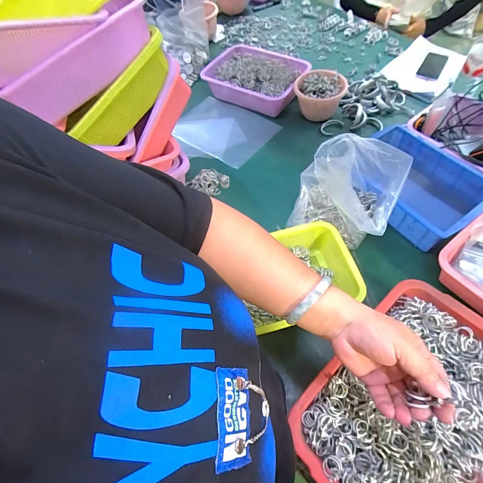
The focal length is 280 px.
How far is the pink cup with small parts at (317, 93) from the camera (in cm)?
84.6
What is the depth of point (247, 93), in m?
0.881
